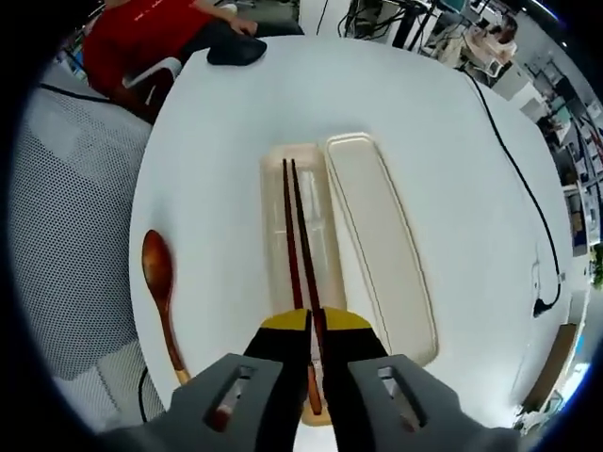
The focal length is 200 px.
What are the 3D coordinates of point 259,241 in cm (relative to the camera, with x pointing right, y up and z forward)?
(-4.2, -1.8, 15.6)

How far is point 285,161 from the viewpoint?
0.540 feet

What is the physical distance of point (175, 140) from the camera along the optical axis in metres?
0.174

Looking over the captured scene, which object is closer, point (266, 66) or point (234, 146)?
point (234, 146)

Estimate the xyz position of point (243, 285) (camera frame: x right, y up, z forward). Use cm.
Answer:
(-5.4, -5.3, 14.6)

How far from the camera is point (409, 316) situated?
14.5cm

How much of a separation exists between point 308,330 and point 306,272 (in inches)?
2.46

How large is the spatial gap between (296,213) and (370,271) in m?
0.077

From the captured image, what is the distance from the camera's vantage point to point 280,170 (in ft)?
0.543

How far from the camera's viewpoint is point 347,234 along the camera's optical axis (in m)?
0.160

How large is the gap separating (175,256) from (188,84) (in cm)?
24.5

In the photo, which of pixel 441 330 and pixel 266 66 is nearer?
pixel 441 330

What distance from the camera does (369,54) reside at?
0.769ft

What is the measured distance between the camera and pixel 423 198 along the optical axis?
0.573 ft

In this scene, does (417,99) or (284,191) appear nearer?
(284,191)

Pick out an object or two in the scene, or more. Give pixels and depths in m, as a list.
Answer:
- chopsticks (303,245): 0.151 m
- white table (226,151): 0.173 m
- cutlery case (325,259): 0.152 m

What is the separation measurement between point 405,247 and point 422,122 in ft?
0.532

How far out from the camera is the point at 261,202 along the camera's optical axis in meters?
0.163
